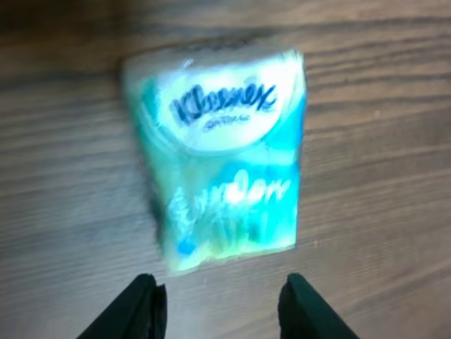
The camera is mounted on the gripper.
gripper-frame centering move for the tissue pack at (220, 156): 4mm to the right; 29mm up
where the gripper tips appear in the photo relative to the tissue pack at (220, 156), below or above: below
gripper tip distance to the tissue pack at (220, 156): 38mm
